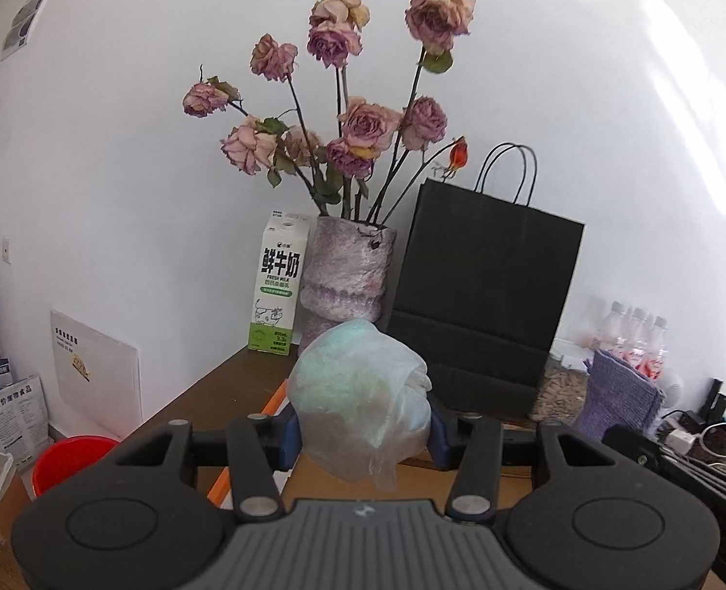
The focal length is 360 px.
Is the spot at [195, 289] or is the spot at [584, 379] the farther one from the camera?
The spot at [195, 289]
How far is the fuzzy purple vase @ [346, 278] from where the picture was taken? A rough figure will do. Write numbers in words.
Fifty-one centimetres
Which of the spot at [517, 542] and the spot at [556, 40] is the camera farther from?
The spot at [556, 40]
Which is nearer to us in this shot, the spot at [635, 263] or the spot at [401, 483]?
The spot at [401, 483]
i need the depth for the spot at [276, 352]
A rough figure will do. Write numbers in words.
Fifty-nine centimetres
